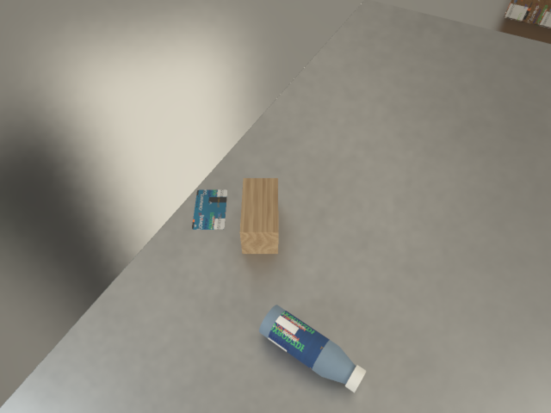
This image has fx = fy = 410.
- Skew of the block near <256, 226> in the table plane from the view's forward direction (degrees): 1
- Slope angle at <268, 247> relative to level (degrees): 90
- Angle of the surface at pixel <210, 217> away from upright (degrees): 90
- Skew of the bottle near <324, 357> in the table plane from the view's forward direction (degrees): 55
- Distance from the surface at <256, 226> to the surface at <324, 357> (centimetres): 20.7
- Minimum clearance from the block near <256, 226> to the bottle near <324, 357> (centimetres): 9.9
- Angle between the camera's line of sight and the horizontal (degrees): 52
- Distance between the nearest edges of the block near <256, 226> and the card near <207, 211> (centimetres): 3.2
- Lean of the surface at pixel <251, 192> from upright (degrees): 90
